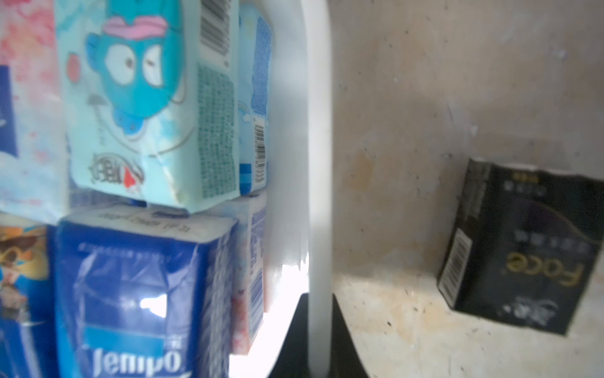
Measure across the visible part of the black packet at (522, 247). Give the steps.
Physical span ≈ 6.0 cm
Edge pixels: (502, 322), (544, 170)
Apparent span = √((544 - 502)² + (322 - 170)²) = 158 px
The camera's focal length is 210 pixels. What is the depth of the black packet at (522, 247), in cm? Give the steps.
Distance = focal length × physical span / apparent span = 210 × 6.0 / 158 = 8.0 cm
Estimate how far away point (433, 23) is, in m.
0.098
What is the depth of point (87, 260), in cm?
6.3
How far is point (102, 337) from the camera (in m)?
0.065
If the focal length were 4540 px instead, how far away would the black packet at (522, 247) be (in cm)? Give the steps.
Distance = focal length × physical span / apparent span = 4540 × 6.0 / 158 = 172.4 cm
